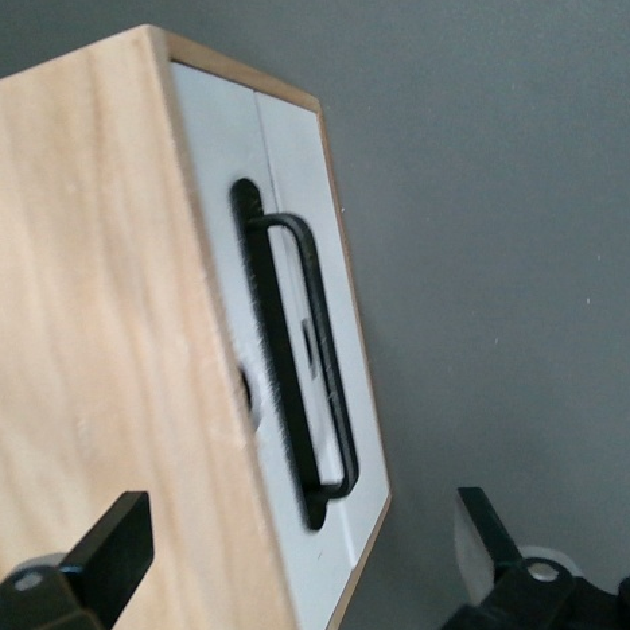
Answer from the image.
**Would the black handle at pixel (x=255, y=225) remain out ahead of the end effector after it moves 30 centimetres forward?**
No.

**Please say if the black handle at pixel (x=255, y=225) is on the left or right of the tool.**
Left.

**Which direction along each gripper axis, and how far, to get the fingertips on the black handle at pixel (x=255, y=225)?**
Left 3.4 centimetres; up 10.5 centimetres; forward 12.0 centimetres.

